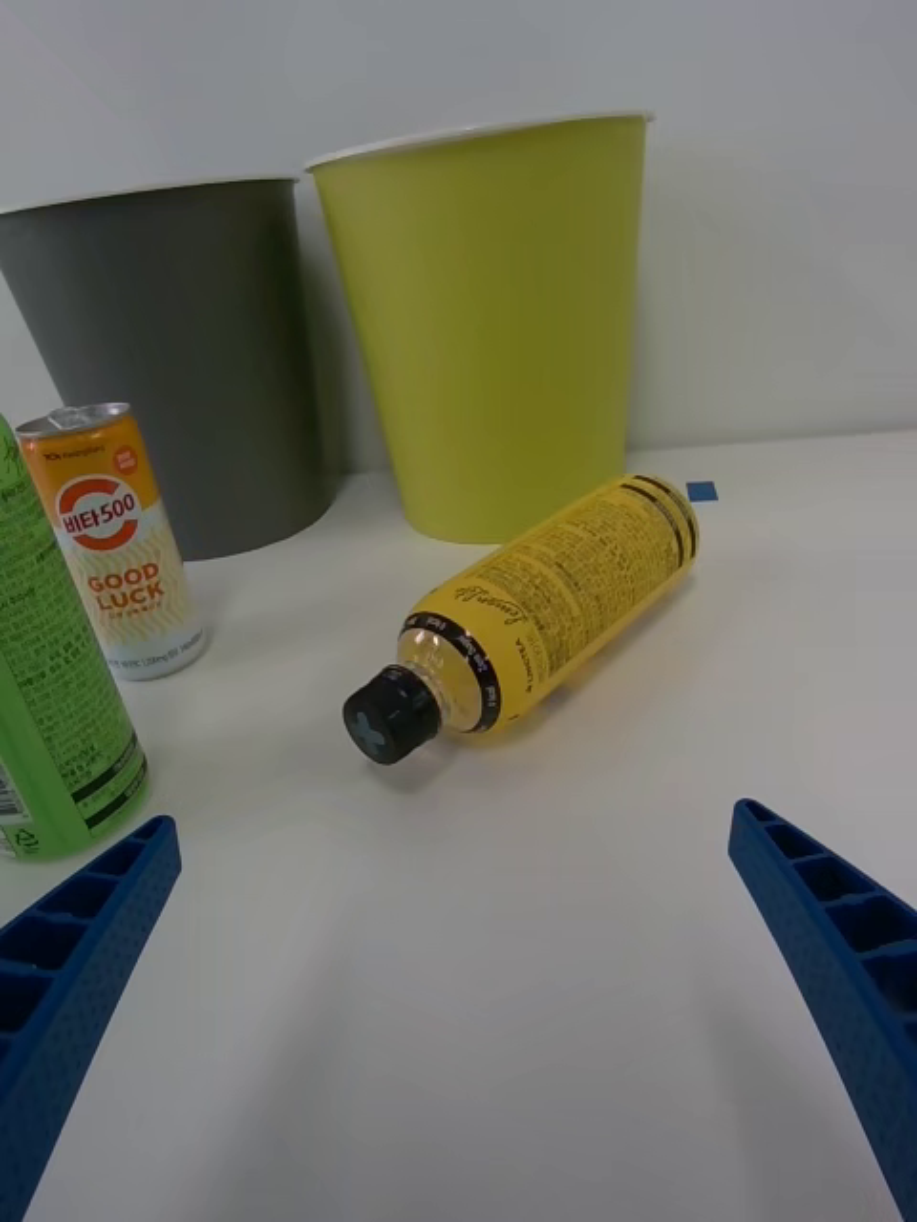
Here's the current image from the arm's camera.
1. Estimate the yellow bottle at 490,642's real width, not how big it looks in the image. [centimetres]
6.0
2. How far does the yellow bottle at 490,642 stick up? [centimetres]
6.5
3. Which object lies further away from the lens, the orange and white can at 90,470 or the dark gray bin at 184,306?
dark gray bin
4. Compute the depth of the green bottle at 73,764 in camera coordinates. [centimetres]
27.0
